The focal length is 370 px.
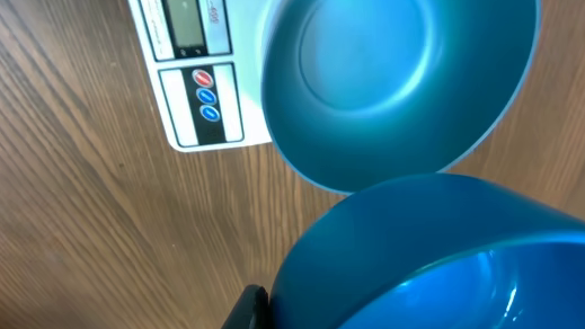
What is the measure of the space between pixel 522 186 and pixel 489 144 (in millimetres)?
104

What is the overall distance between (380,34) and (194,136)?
162 millimetres

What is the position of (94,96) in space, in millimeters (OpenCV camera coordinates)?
(-152, -52, 276)

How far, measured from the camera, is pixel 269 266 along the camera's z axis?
0.44m

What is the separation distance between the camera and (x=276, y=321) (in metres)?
0.08

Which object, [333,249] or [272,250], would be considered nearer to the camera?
[333,249]

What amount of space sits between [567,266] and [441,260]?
5.2cm

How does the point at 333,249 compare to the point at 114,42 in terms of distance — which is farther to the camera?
the point at 114,42

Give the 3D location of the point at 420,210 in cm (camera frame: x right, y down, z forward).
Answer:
(2.7, 1.0, 7.8)

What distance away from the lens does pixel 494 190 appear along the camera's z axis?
0.08 meters

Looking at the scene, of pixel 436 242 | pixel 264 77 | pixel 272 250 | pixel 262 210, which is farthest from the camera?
pixel 272 250

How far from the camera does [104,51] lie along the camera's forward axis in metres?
0.26

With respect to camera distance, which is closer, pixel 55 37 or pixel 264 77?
pixel 264 77

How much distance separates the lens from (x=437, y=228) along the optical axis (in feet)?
0.23

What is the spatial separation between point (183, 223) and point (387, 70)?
9.47 inches

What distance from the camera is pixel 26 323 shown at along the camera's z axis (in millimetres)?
396

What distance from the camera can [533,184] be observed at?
470mm

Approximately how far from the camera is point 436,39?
0.27 m

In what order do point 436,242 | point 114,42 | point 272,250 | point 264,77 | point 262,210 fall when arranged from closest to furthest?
point 436,242 → point 264,77 → point 114,42 → point 262,210 → point 272,250

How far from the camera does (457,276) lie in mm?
103

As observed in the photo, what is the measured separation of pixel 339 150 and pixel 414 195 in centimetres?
19.4

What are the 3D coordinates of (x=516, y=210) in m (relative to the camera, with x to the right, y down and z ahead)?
(0.044, 0.009, 0.073)

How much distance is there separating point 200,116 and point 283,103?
8.2 cm
